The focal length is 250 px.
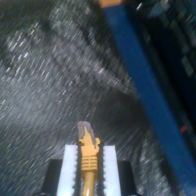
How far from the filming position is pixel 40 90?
484 millimetres

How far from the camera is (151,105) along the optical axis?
523 mm

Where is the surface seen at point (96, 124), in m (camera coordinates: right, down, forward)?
(-0.004, 0.053, 0.494)

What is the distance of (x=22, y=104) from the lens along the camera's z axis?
1.542 ft

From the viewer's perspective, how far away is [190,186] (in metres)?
0.498

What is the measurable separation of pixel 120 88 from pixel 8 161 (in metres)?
0.257

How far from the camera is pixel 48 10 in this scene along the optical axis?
52.2 centimetres

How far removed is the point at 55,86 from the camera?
19.39 inches

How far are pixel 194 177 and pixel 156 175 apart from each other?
82 millimetres

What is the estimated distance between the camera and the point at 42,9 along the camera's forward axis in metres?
0.520

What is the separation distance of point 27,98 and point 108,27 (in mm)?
231

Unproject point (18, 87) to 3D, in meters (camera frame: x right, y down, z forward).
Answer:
(-0.153, -0.021, 0.475)

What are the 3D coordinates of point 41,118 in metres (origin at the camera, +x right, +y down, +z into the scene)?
(-0.107, 0.039, 0.474)

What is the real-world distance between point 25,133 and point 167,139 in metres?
0.283

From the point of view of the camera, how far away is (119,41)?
0.542 metres

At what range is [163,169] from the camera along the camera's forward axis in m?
0.495

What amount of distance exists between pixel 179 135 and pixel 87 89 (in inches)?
8.31

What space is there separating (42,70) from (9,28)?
10.8 centimetres
